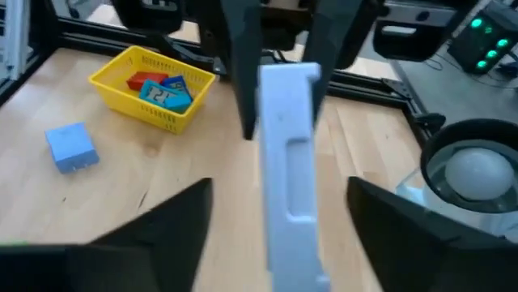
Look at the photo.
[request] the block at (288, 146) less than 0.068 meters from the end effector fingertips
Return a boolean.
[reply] true
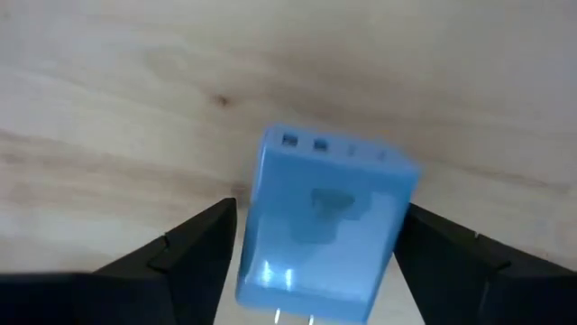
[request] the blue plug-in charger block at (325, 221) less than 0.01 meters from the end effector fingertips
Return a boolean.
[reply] false
